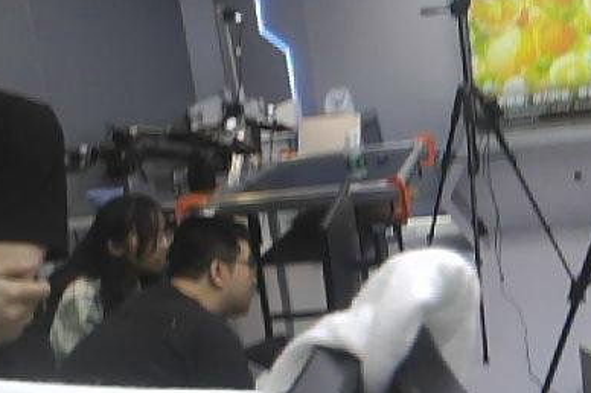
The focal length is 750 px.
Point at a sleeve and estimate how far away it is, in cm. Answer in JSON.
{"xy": [19, 203], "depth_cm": 95.0}
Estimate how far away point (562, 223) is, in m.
4.79
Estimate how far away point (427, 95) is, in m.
4.99
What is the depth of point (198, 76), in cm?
528.7
